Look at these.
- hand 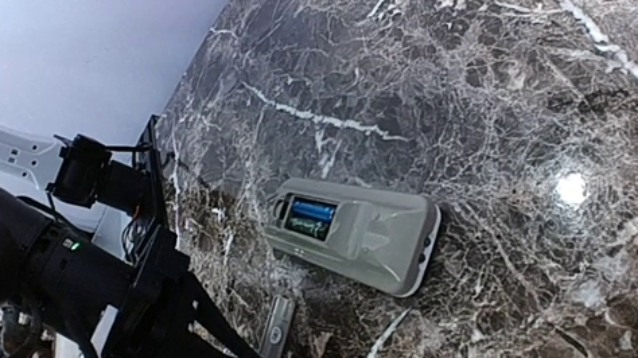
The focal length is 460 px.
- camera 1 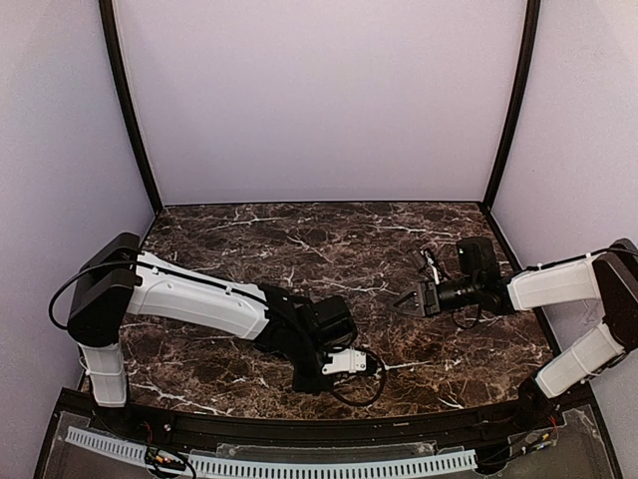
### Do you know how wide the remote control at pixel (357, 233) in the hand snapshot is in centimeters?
4.8 cm

